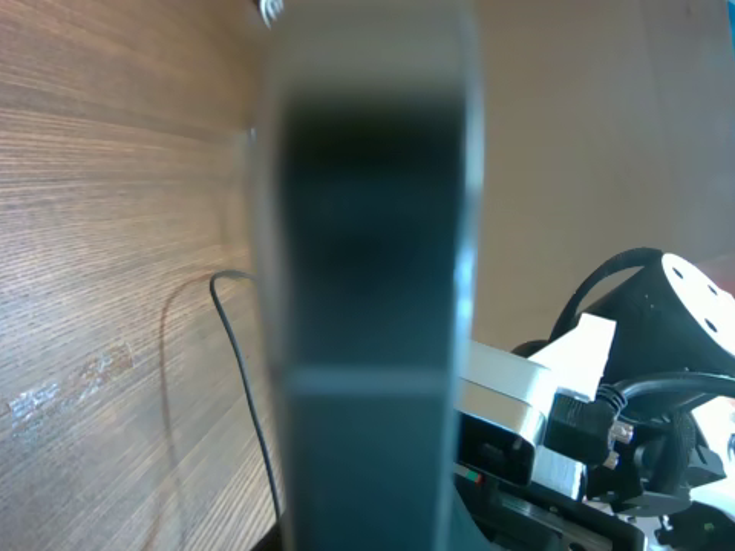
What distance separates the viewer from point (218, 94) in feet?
1.764

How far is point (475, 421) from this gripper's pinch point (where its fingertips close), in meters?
0.051

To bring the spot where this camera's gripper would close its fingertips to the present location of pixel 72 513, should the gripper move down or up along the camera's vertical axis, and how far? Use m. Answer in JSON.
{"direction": "down", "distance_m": 0.083}

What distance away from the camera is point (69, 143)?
0.303 meters

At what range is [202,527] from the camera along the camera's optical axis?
0.341 meters

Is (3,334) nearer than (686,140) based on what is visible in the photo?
Yes

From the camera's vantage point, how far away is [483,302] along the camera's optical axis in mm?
997

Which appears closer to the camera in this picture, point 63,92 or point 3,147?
point 3,147

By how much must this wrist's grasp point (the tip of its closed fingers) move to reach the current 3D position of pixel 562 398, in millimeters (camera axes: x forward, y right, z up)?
(51, 57, -3)

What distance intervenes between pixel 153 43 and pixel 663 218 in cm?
92.0

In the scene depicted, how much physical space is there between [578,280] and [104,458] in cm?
90.8

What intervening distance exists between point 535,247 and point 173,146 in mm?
736

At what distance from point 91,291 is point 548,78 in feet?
2.805

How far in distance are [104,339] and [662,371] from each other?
290 millimetres

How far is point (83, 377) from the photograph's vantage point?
0.272 meters

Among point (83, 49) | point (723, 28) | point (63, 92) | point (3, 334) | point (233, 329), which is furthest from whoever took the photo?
point (723, 28)

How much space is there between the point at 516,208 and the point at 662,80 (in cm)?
34.3

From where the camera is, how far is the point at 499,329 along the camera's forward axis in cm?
100.5

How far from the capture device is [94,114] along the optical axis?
332mm

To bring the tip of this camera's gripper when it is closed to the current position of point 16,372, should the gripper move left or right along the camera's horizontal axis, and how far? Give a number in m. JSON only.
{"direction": "left", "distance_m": 0.166}

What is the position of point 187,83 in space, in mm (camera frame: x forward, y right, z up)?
(476, -171, 183)

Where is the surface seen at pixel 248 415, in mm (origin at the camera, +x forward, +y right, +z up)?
(441, -105, -124)

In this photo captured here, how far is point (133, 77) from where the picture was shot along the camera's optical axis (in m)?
0.388

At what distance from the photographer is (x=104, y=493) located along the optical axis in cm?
26.7

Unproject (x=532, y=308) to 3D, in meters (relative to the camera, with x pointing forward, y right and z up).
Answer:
(0.995, 0.333, -0.067)

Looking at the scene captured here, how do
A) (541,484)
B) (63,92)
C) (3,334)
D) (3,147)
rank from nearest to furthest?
(541,484), (3,334), (3,147), (63,92)

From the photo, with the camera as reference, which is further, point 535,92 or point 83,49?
point 535,92
